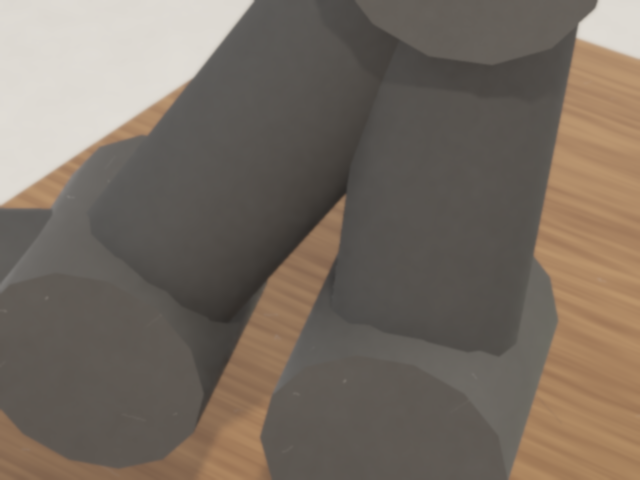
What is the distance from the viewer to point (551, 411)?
4.004 feet

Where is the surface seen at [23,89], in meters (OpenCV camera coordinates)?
(-0.386, -0.196, 3.055)

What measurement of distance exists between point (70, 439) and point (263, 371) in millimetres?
250

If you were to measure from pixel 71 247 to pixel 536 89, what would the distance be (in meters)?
0.224

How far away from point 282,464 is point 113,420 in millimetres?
86

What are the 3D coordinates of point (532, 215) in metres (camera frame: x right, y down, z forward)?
(0.082, -0.009, 0.909)

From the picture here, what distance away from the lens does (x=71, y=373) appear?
3.252ft

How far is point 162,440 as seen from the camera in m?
0.999

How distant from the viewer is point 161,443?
100.0 centimetres

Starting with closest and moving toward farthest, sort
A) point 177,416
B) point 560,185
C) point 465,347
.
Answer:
1. point 465,347
2. point 177,416
3. point 560,185

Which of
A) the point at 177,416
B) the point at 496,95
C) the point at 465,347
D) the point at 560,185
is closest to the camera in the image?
the point at 496,95

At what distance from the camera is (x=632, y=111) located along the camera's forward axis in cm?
146.5

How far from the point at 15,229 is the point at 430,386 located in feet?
0.698

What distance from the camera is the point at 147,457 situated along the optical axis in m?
1.006

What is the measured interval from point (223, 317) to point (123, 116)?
202.5 centimetres

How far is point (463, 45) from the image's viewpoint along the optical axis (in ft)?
2.701

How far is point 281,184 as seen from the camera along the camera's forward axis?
3.004 feet

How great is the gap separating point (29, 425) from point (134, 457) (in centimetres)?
4.8

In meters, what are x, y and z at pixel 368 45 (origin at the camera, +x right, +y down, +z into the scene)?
(0.018, -0.071, 0.860)

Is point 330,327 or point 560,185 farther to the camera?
point 560,185

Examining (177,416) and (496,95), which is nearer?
(496,95)

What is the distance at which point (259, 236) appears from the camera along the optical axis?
941 millimetres
